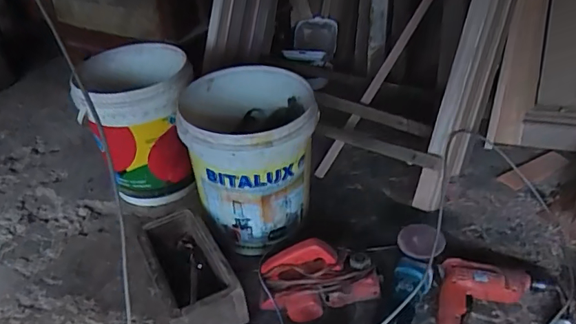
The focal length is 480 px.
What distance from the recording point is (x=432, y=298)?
1035 millimetres

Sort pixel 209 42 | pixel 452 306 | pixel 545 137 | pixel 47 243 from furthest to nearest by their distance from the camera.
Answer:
pixel 209 42
pixel 545 137
pixel 47 243
pixel 452 306

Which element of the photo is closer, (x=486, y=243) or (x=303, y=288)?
(x=303, y=288)

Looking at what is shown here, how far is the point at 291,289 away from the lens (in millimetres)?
989

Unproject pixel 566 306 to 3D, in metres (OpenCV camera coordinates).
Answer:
(0.548, 0.284, 0.967)

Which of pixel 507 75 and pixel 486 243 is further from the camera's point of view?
pixel 507 75

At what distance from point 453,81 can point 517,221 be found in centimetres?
38.6

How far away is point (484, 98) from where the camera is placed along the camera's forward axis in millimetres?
1249

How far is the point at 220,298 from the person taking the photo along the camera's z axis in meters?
0.90

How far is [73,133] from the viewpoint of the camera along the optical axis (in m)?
1.67

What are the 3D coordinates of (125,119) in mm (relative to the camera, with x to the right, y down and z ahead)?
(-395, -103, 1153)

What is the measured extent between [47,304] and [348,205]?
0.76 metres

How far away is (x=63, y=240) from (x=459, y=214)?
1.03 meters

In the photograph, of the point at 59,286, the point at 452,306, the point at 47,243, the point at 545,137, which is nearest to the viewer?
the point at 452,306

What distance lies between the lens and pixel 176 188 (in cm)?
130.3

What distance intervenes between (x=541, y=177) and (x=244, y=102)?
2.655 feet

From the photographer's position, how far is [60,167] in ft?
4.93

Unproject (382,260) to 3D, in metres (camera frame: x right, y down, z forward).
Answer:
(0.222, 0.234, 1.145)

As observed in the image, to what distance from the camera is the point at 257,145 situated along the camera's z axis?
94.1 centimetres

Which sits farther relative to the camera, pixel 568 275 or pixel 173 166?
pixel 173 166

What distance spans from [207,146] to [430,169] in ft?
1.74

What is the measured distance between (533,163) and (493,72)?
28.6 centimetres

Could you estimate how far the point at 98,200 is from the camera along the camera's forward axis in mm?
1358
